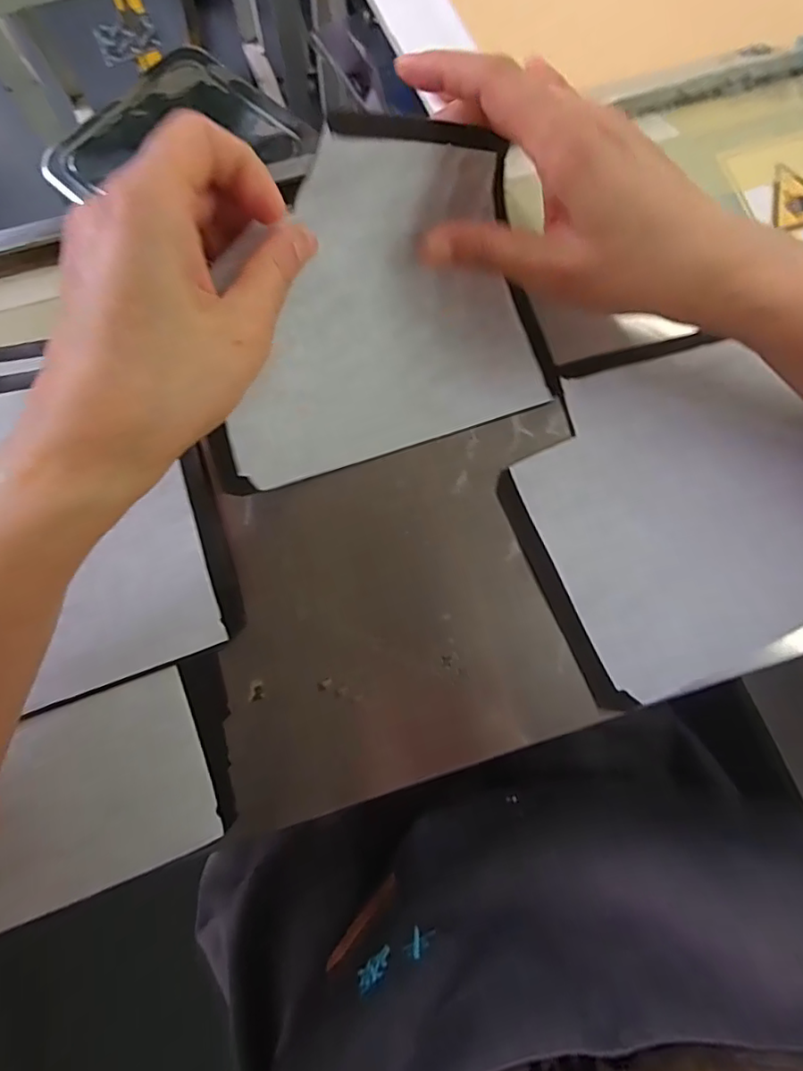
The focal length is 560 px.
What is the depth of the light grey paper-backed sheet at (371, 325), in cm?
24.6
